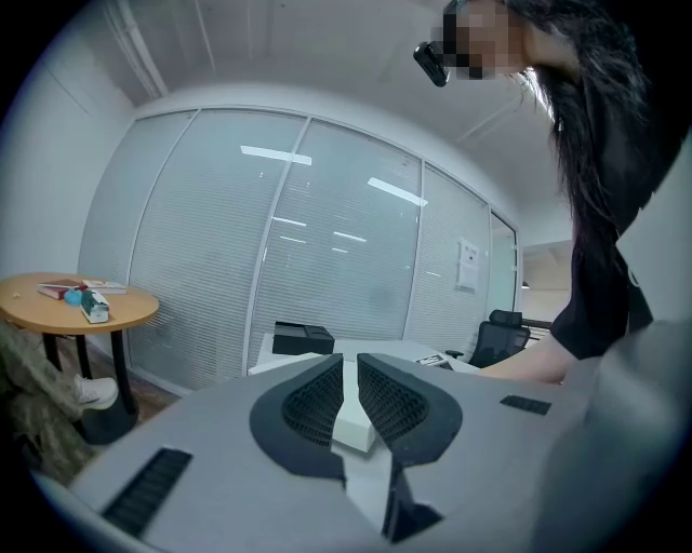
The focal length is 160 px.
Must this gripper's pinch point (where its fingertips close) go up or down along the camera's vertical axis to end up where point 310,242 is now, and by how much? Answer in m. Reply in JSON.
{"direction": "up", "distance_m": 0.266}

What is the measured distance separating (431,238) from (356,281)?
736mm

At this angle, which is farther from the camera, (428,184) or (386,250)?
(428,184)

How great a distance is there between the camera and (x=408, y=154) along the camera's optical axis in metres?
1.199

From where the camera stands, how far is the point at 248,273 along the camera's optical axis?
87.1cm

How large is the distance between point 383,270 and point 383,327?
39.7cm

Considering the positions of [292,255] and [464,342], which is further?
[464,342]

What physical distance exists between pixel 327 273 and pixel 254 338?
596 millimetres

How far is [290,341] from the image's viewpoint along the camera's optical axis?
1.868ft

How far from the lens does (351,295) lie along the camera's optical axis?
1.035m

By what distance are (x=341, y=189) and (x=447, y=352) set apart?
150.1cm

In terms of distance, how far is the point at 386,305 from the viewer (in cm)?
109.7

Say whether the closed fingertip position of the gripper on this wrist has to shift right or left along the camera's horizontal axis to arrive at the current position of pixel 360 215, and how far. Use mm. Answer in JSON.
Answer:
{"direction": "right", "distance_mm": 84}

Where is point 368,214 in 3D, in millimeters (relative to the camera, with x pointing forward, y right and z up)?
(1076, 146, 432)

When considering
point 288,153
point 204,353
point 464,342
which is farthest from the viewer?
point 464,342

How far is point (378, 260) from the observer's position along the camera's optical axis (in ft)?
3.569

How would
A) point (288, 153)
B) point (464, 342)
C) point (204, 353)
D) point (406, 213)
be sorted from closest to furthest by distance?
1. point (204, 353)
2. point (288, 153)
3. point (406, 213)
4. point (464, 342)

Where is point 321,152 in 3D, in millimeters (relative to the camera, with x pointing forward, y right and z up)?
(1002, -182, 896)

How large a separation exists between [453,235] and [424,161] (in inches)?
29.02

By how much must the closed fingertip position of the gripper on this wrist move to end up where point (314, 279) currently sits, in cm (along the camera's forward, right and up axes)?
(86.7, -20.8, 4.0)

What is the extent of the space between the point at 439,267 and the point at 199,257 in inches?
66.95

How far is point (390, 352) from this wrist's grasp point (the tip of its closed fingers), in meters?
0.790

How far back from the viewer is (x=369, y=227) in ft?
3.528

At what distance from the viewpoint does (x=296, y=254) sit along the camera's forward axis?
3.126 feet

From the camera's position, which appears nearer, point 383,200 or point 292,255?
point 292,255

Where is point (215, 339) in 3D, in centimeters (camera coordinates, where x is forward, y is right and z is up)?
(79.8, -79.6, -38.1)

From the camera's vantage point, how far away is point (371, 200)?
3.563 ft
